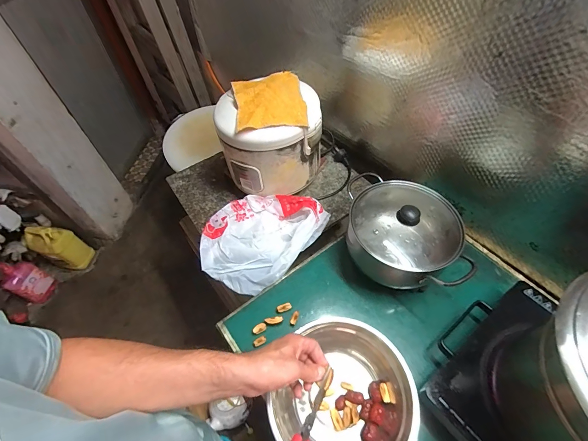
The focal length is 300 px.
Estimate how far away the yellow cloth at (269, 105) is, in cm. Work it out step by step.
Edges: (237, 109), (306, 103)
Actual size ≈ 15.8 cm
Size in the image = √((306 - 237)² + (109 - 103)²) = 69 px
Distance from the camera = focal length · actual size / size in the image = 300 · 15.8 / 69 = 68.7 cm
